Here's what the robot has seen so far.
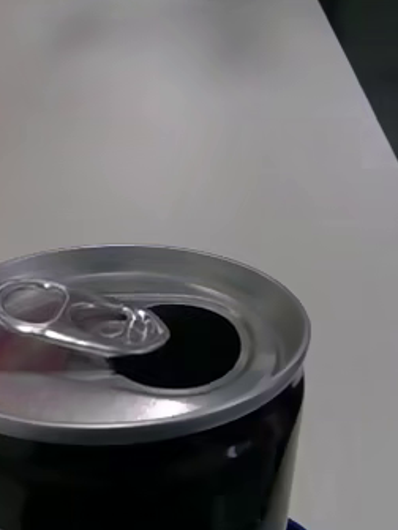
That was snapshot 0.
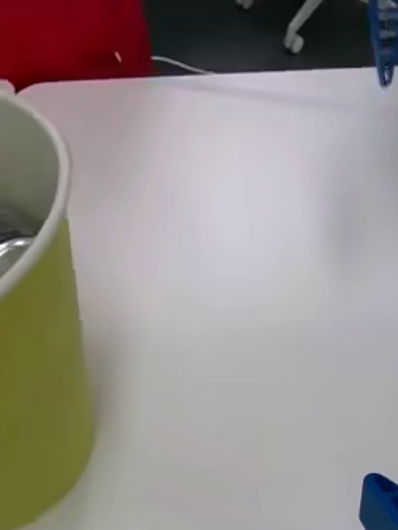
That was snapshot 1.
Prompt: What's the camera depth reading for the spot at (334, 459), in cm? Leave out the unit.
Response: 42.3

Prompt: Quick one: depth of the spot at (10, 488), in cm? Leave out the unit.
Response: 34.2

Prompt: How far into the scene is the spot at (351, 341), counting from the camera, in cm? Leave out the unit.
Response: 49.2

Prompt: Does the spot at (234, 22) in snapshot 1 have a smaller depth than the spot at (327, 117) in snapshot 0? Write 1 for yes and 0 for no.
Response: 0

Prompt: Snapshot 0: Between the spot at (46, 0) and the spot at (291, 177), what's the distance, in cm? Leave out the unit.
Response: 36.8

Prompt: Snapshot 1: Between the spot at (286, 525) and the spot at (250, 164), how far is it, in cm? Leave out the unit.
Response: 36.9

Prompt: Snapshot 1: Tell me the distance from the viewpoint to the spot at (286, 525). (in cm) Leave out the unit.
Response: 39.1

